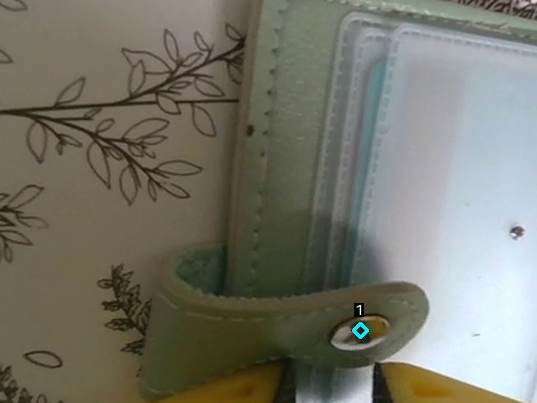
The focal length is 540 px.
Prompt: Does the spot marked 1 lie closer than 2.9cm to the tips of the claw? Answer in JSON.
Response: {"estimate": true}

